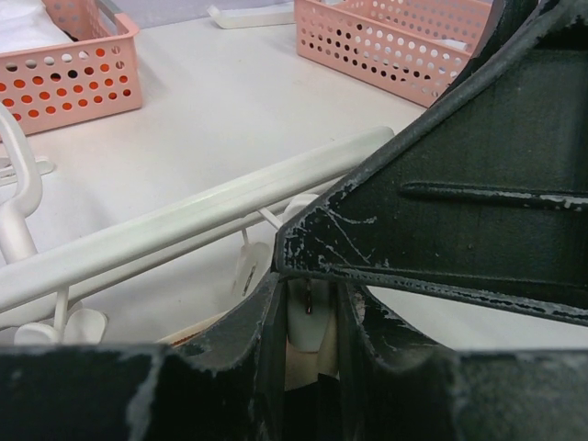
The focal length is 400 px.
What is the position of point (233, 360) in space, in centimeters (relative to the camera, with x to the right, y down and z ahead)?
(-1.0, 2.3, 6.5)

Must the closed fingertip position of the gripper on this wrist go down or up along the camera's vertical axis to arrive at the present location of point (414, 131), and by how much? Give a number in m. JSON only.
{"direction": "up", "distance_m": 0.039}

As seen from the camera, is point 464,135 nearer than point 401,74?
Yes

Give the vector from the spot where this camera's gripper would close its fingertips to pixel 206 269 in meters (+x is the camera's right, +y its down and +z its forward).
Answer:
(-0.074, 0.018, 0.156)

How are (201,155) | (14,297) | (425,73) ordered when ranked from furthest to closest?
(425,73) → (201,155) → (14,297)

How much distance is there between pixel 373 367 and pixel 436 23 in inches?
26.68

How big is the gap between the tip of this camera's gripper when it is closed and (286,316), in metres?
0.027

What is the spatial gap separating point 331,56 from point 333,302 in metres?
0.496

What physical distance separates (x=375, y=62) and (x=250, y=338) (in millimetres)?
501

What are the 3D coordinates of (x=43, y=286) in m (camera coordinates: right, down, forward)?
(-0.081, 0.021, 0.133)

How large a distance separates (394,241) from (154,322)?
0.731 ft

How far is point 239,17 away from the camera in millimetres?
645

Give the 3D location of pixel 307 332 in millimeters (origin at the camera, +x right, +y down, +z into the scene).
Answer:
(4, 36, 127)

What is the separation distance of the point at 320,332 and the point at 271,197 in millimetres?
51

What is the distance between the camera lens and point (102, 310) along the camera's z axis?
27.7 centimetres

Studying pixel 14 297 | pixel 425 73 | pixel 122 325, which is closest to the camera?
pixel 14 297

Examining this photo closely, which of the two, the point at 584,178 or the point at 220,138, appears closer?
the point at 584,178

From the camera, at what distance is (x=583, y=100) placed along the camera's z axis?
0.258ft

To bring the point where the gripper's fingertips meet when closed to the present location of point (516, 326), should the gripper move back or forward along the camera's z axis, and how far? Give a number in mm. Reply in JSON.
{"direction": "forward", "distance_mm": 131}

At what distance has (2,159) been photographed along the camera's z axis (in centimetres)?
36.7

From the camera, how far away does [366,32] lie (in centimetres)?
49.6

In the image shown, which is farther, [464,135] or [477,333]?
[477,333]

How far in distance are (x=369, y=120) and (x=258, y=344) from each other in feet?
1.393

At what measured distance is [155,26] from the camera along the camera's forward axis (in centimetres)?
63.3

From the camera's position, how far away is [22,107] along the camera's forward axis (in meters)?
0.390

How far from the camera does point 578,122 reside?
8.0 centimetres

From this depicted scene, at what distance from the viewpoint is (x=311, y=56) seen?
0.572m
